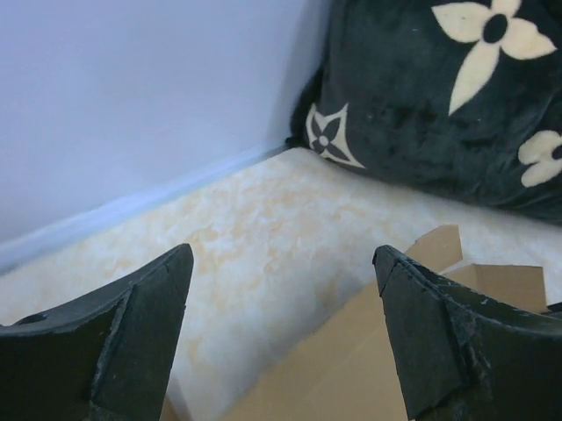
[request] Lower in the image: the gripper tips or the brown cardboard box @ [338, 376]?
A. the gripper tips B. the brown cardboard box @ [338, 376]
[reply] B
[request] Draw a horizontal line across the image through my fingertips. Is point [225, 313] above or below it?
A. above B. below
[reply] B
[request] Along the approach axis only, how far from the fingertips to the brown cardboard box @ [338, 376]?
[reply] 0.9 centimeters
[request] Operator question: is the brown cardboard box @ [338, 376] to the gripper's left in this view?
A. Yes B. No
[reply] B
